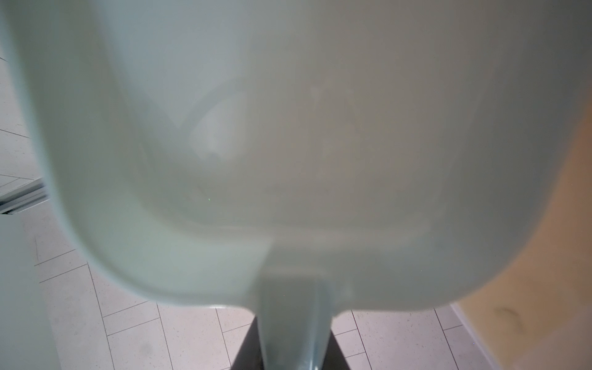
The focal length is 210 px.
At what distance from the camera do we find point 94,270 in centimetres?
43.1

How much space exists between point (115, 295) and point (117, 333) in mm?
71

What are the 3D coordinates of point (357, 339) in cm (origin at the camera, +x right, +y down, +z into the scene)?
(12.0, 22.5, 35.0)

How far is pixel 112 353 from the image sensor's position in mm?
414

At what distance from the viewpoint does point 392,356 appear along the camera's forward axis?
1.149 ft

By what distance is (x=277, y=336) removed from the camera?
73 millimetres

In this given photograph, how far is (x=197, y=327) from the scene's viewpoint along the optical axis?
1.315 feet

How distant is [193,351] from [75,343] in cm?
25.4

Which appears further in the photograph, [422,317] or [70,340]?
[70,340]

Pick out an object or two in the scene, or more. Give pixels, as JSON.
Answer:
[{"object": "pale blue dustpan", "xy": [289, 144]}]

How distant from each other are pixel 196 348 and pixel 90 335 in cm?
22.9

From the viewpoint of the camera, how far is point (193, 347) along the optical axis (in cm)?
39.8

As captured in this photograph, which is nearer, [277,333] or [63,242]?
[277,333]

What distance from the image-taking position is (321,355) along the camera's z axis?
6.4 centimetres

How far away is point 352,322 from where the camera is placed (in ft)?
1.163

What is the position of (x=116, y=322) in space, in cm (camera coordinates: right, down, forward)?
(-34.7, 23.9, 42.0)

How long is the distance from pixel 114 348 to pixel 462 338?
0.646 metres
